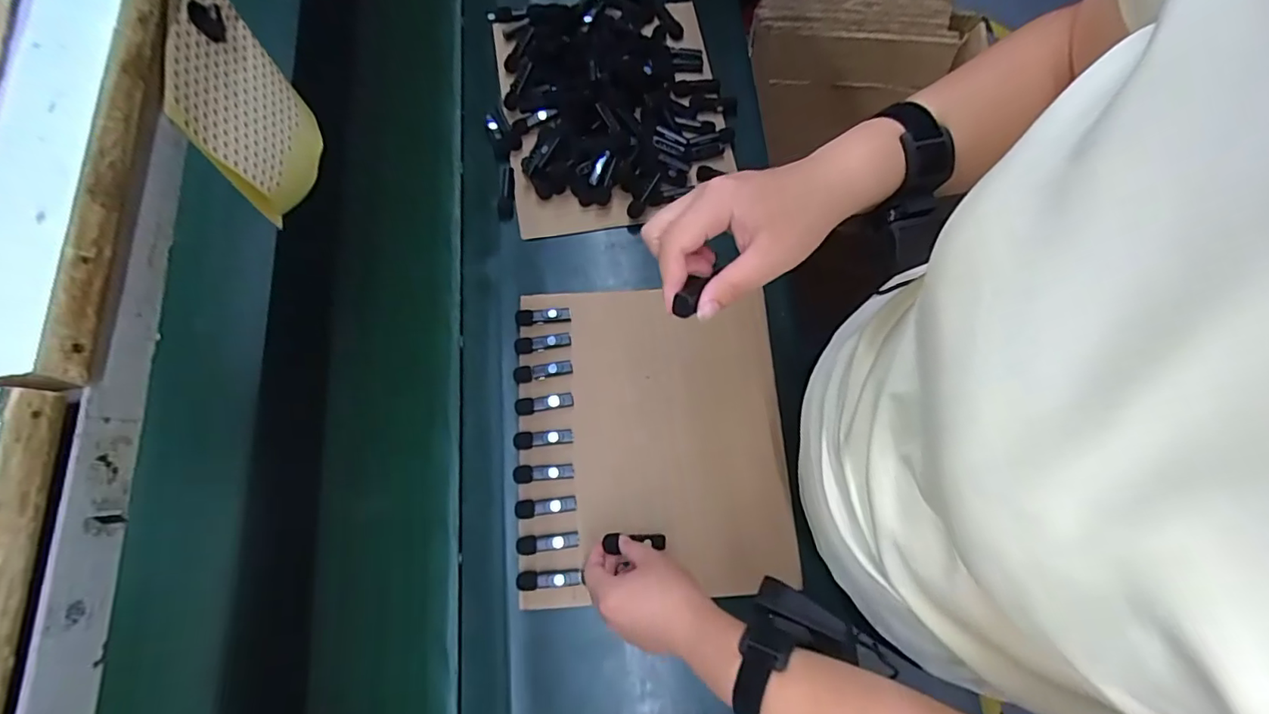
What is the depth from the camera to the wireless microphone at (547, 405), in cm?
62.5
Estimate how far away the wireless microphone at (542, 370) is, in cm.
63.3
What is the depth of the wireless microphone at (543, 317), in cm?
65.9
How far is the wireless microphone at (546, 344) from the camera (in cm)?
64.3
